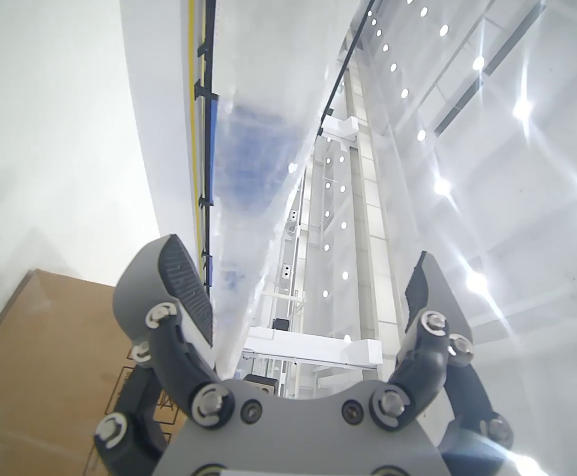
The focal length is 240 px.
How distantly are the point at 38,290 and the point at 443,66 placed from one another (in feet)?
29.70

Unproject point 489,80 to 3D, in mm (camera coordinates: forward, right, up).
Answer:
(5071, 4695, 3706)

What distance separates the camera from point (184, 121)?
207.4 cm

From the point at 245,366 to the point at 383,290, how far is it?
5.51m

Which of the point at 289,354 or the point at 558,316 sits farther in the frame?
the point at 289,354

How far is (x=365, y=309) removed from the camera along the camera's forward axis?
8.53 metres

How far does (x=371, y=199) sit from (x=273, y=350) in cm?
672.8

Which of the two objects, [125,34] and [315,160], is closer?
[125,34]

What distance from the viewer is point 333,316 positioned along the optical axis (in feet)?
29.89

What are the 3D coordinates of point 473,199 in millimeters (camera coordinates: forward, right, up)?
(5837, 4761, 991)

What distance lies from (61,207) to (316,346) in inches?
315.92

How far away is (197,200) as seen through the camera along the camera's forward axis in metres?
3.18

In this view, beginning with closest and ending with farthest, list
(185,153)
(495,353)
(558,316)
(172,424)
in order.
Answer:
(172,424) → (185,153) → (558,316) → (495,353)

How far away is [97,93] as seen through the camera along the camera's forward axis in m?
0.23

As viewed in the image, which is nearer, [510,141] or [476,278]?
[510,141]

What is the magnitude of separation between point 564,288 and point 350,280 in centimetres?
599.1

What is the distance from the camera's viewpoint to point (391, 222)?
9.09 meters

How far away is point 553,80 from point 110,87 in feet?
21.65

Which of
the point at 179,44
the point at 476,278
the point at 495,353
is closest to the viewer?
the point at 179,44

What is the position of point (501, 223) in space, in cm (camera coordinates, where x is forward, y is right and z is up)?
(501.6, 481.7, 33.1)

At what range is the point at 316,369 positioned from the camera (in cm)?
889.5

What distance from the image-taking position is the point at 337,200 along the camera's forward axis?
10.22 m

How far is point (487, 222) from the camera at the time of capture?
541.7 cm
